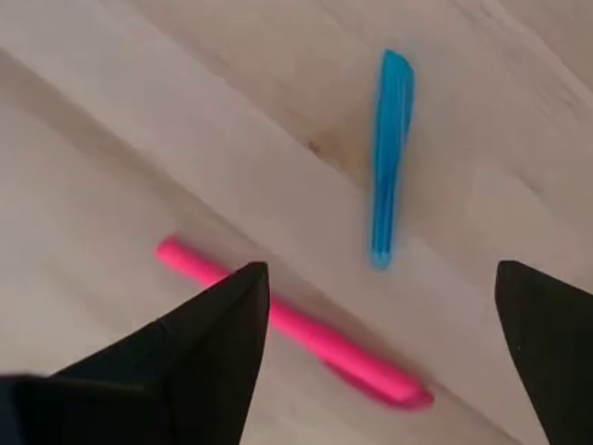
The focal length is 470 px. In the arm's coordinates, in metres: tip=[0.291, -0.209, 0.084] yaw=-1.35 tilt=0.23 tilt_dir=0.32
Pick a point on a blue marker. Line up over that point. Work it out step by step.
Blue marker: pixel (389, 152)
Spot straight below the gripper: (374, 222)
Error right in the picture ≈ 0.006 m
Error up in the picture ≈ 0.029 m
Picture right, in the arm's axes = (cos(yaw), sin(yaw)) = (cos(-1.35), sin(-1.35)) = (0.219, -0.976)
Picture up, in the arm's axes = (-sin(yaw), cos(yaw)) = (0.976, 0.219)
Move = error right · picture right + error up · picture up = 0.006 · (0.219, -0.976) + 0.029 · (0.976, 0.219) = (0.030, 0.000) m
Goal = tip + move = (0.291, -0.209) + (0.030, 0.000) = (0.321, -0.209) m
Length of the move = √(0.030² + 0.000²) = 0.030 m
Lined up before the move (within 0.02 m)? 0.030 ≥ 0.02, so no
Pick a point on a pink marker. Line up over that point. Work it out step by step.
Pink marker: pixel (299, 329)
Spot straight below the gripper: (374, 222)
Error right in the picture ≈ -0.033 m
Error up in the picture ≈ -0.048 m
Picture right, in the arm's axes = (cos(yaw), sin(yaw)) = (cos(-1.35), sin(-1.35)) = (0.219, -0.976)
Picture up, in the arm's axes = (-sin(yaw), cos(yaw)) = (0.976, 0.219)
Move = error right · picture right + error up · picture up = -0.033 · (0.219, -0.976) + (-0.048) · (0.976, 0.219) = (-0.054, 0.022) m
Goal = tip + move = (0.291, -0.209) + (-0.054, 0.022) = (0.237, -0.187) m
Length of the move = √((-0.054)² + 0.022²) = 0.058 m
Lined up before the move (within 0.02 m)? 0.058 ≥ 0.02, so no
